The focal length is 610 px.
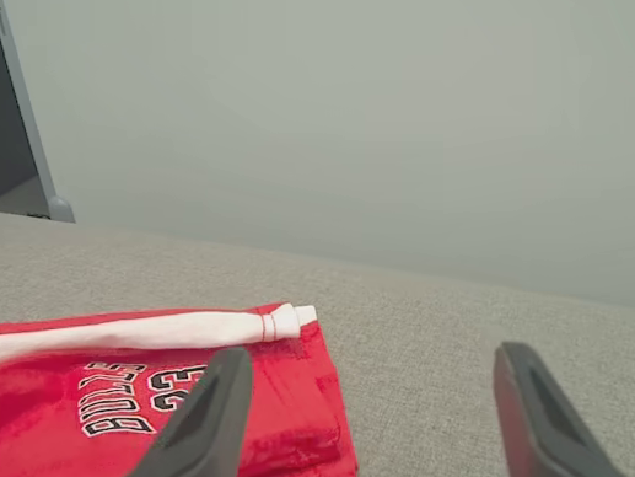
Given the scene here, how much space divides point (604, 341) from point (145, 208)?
2.279ft

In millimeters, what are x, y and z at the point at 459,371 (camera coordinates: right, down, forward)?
(72, 68, 298)

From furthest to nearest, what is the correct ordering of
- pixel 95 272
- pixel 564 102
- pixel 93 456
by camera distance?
pixel 564 102, pixel 95 272, pixel 93 456

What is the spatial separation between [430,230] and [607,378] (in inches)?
16.77

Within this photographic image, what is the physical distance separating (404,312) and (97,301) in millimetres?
201

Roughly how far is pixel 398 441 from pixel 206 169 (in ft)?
2.006

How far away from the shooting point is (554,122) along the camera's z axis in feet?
1.992

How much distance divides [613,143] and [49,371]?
1.778 feet

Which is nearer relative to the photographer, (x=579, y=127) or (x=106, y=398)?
(x=106, y=398)

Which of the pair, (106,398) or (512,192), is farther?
(512,192)

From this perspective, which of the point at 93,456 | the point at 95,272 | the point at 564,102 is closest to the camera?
the point at 93,456

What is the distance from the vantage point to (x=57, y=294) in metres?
0.416

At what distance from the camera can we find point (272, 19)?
2.293 ft

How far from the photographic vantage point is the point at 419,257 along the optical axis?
0.721 metres

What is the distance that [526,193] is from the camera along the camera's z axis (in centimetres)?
64.2

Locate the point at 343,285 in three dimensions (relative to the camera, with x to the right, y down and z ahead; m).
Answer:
(0.016, 0.032, 0.401)

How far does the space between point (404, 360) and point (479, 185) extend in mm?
395

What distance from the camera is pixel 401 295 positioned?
38.4cm

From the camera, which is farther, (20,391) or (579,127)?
(579,127)

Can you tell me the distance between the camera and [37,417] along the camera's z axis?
0.835 ft

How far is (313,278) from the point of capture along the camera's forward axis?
1.350 feet

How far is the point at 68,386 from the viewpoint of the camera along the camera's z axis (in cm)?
26.8

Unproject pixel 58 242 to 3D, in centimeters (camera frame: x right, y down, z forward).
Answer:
(-20.7, 0.5, 49.9)
